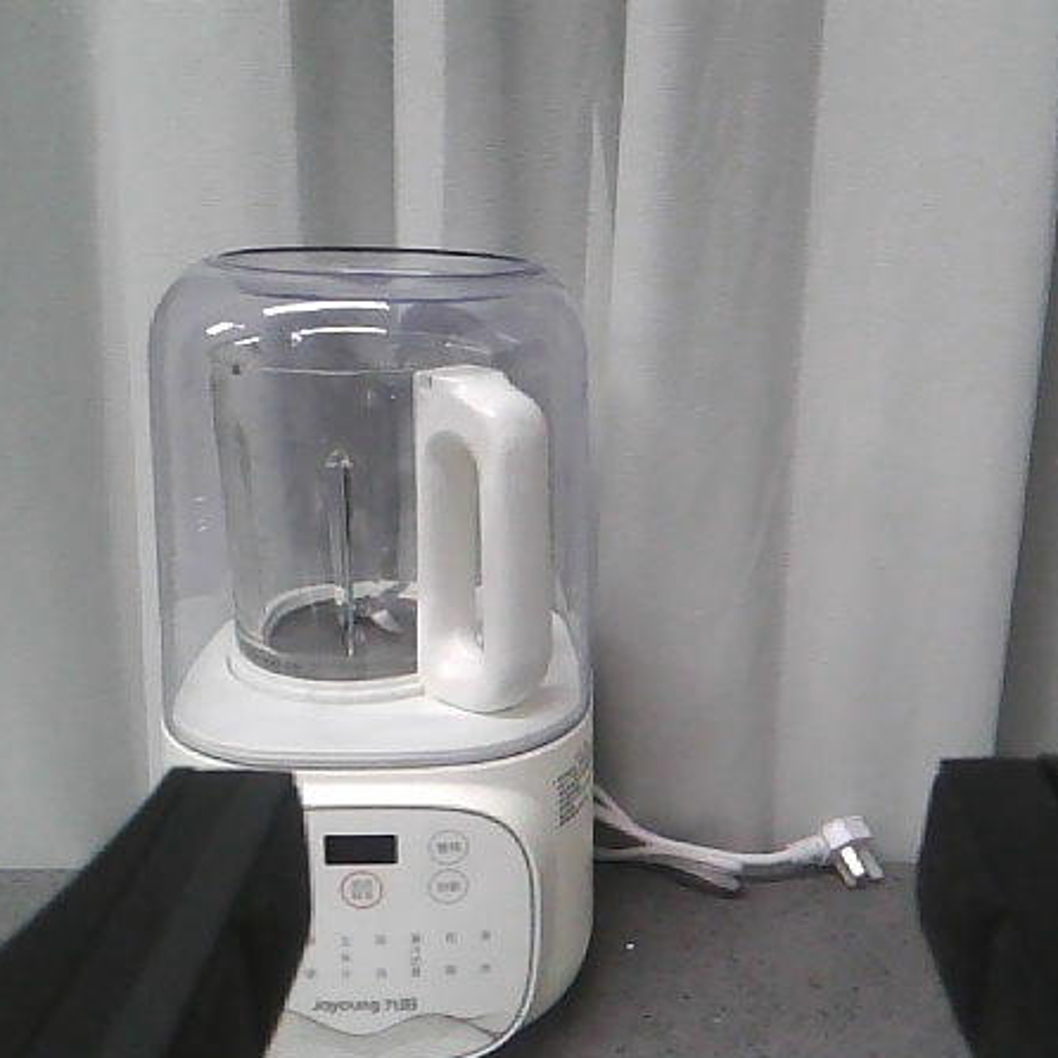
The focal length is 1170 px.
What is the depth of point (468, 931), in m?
0.511
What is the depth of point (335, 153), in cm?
61.1
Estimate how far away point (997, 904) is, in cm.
8.9
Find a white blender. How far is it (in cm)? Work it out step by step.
Pixel: (442, 698)
Opposite edges: (161, 662), (588, 657)
Span in pixels = √((588 - 161)² + (662 - 657)²) = 427 px
Physical span ≈ 20.5 cm
Depth = focal length × physical span / span in pixels = 1170 × 20.5 / 427 = 56.2 cm
